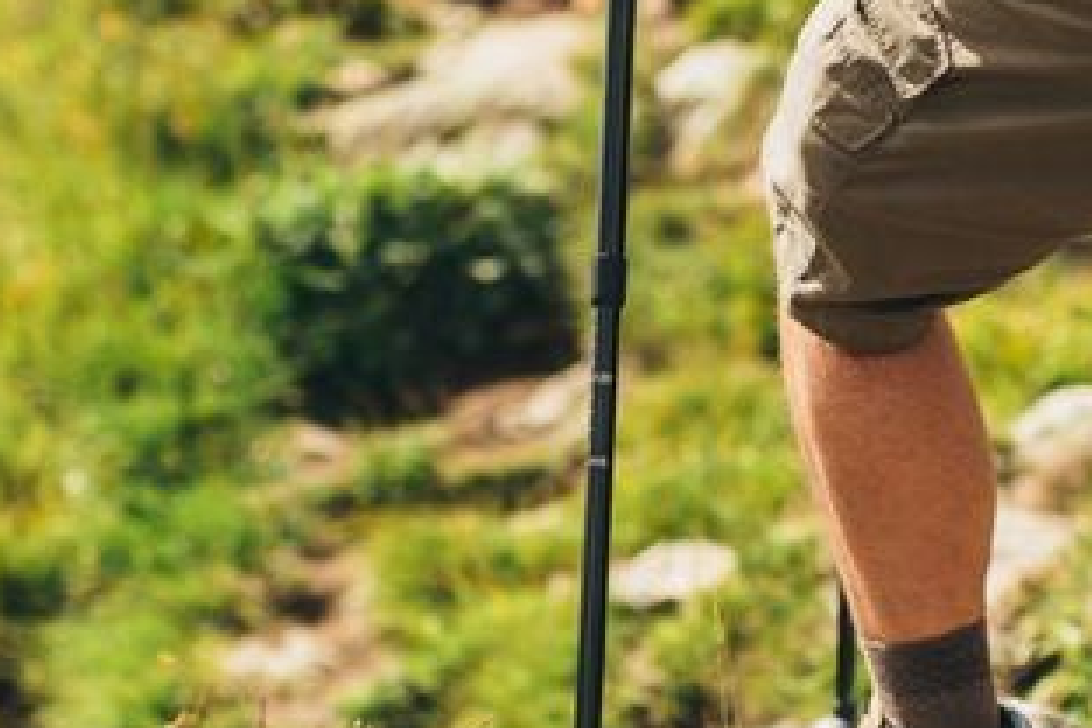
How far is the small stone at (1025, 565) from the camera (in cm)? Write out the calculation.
Edges: (1031, 507), (998, 631)
Actual size ≈ 32.2 cm
Size in the image = √((1031 - 998)² + (631 - 507)²) = 128 px
Focal length ≈ 2960 px
Distance from the camera = focal length · actual size / size in the image = 2960 · 32.2 / 128 = 744.6 cm
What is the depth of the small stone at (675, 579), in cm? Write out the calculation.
Edges: (611, 586), (739, 563)
Actual size ≈ 34.1 cm
Size in the image = √((739 - 611)² + (586 - 563)²) = 130 px
Distance from the camera = focal length · actual size / size in the image = 2960 · 34.1 / 130 = 776.4 cm
